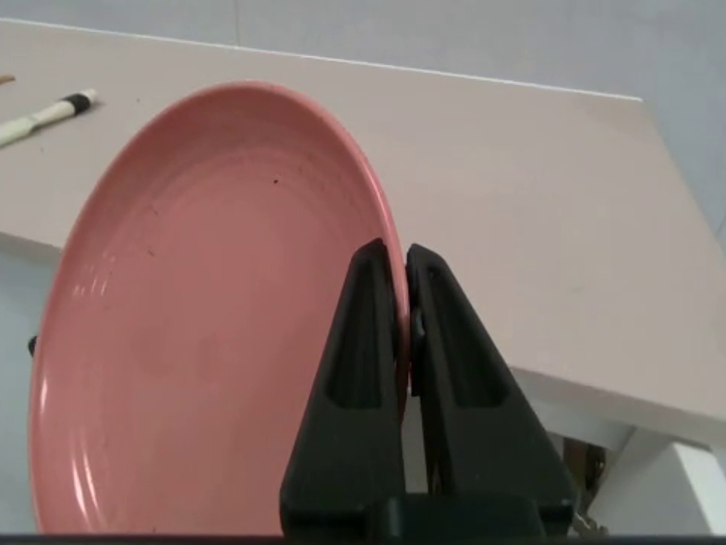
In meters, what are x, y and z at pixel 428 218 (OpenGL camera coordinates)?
(0.047, 0.038, -0.355)

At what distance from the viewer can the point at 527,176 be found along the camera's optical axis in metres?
0.437

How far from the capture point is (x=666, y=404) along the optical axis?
21.9cm

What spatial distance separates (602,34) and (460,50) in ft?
0.628

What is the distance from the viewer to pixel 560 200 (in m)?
0.396

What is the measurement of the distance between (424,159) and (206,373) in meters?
0.341

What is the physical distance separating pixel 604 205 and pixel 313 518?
396mm

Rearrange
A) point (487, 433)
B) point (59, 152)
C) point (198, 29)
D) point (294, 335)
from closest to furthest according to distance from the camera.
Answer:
point (487, 433)
point (294, 335)
point (59, 152)
point (198, 29)

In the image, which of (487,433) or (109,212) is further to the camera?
(109,212)

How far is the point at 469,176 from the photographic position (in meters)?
0.426

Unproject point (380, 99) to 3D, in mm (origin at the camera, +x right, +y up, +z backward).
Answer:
(21, 219, -623)

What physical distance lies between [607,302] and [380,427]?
0.804ft

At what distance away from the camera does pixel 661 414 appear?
0.701 feet

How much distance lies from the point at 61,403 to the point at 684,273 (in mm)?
344

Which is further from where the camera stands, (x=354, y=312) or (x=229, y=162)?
(x=229, y=162)

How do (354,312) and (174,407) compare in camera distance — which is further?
(174,407)

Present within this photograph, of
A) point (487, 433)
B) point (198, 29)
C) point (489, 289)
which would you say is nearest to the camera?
point (487, 433)

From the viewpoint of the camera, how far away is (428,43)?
73.5cm

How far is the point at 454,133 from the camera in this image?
0.526 metres

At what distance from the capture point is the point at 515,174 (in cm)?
43.5

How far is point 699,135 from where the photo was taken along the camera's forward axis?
0.681 meters

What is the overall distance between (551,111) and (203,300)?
567mm

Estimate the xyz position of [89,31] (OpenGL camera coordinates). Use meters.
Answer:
(-0.496, 0.438, -0.886)
